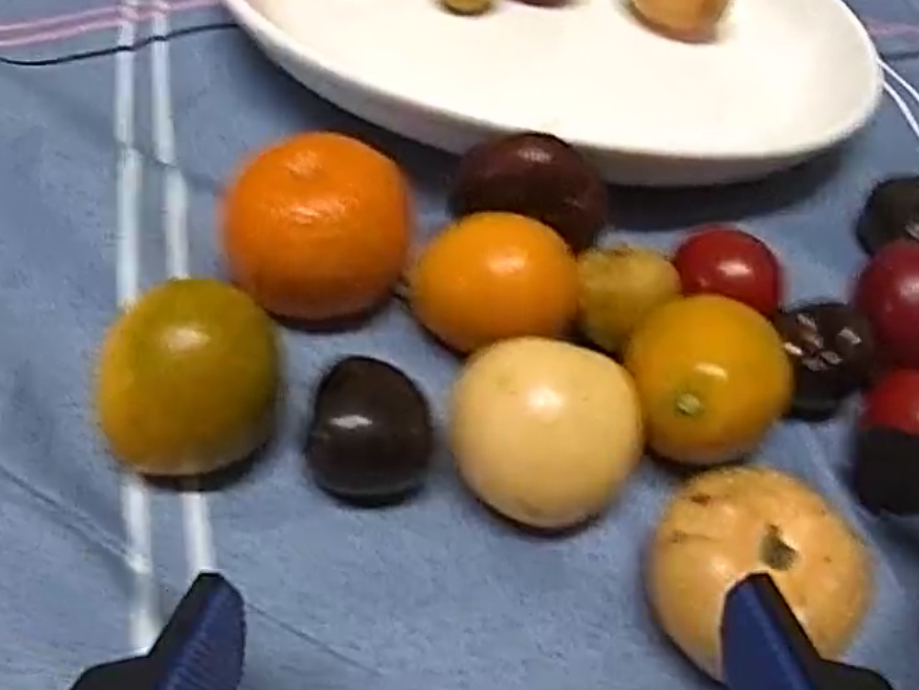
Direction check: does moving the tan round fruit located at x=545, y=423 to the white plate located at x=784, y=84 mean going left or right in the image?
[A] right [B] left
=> A
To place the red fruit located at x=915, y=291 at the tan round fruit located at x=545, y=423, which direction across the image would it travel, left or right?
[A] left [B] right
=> A
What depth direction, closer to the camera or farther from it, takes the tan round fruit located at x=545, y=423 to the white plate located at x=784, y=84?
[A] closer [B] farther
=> B
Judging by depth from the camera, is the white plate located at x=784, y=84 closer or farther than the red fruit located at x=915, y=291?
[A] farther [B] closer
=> A
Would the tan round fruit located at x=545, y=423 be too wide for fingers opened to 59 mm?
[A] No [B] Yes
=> A
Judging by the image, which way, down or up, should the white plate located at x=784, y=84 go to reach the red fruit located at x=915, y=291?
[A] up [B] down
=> B
